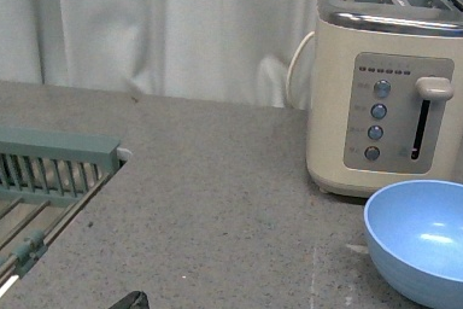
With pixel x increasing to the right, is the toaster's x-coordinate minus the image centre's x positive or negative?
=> positive
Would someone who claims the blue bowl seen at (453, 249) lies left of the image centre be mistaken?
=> yes
